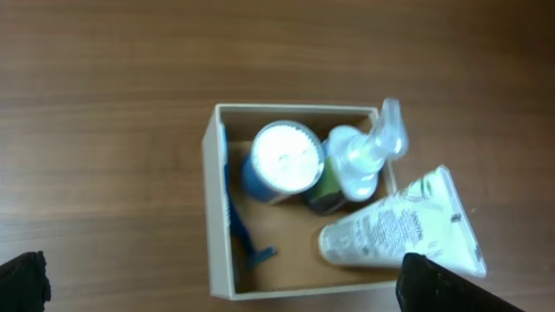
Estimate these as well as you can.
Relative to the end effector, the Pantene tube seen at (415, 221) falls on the right.
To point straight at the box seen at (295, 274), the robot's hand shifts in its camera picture down.
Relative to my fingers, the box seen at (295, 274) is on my right.
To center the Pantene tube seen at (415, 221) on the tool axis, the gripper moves 15 centimeters to the right and 11 centimeters down.
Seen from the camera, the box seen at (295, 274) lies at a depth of 43 centimeters.
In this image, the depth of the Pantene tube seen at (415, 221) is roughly 29 centimeters.
